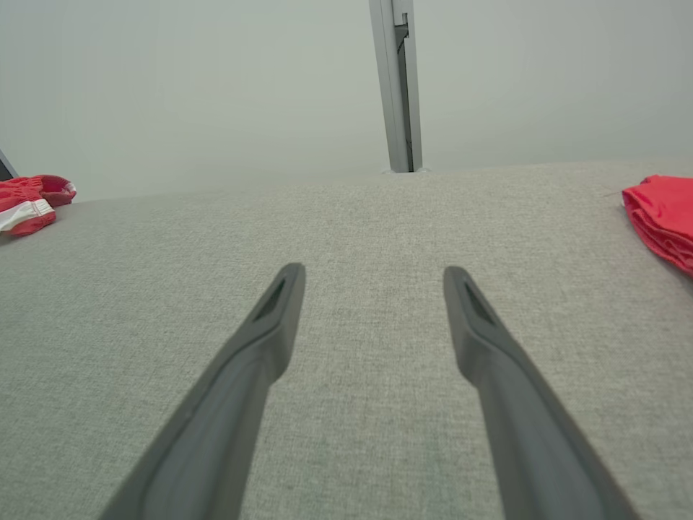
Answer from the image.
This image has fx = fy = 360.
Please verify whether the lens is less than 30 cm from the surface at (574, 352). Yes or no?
yes
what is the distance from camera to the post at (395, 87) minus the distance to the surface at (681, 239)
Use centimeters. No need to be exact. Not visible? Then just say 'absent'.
42 cm
